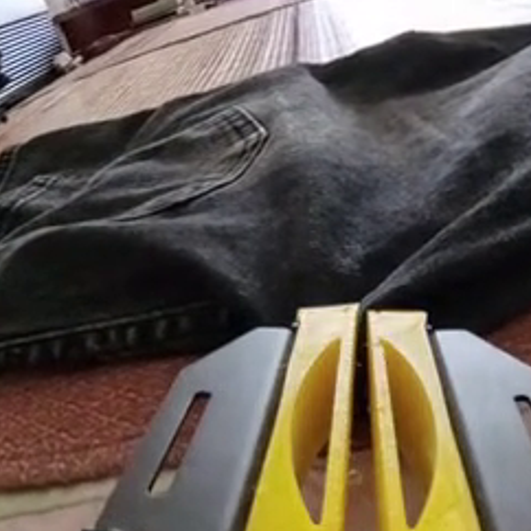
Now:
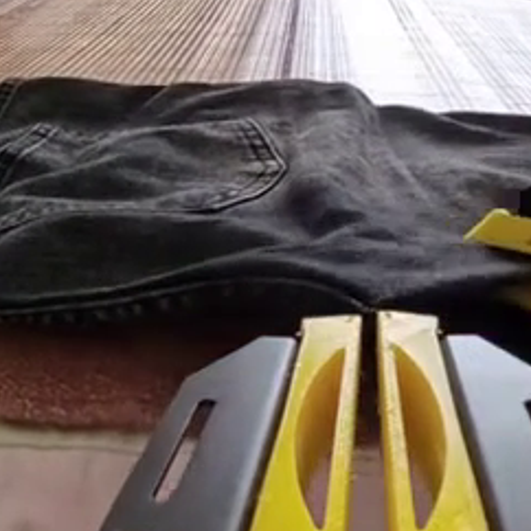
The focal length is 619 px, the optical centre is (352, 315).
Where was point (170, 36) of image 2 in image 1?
[173, 88]
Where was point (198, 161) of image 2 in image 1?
[184, 165]
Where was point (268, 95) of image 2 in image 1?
[261, 84]
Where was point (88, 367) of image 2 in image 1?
[87, 403]
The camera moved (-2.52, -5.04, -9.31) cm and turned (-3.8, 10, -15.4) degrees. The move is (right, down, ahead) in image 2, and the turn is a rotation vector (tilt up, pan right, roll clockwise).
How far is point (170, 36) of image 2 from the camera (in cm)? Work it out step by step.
In image 1: (173, 88)
Lens distortion: too large to triangulate
Estimated depth ≈ 100.5 cm
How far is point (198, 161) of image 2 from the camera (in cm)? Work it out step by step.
In image 1: (184, 165)
Lens distortion: too large to triangulate
Estimated depth ≈ 51.2 cm
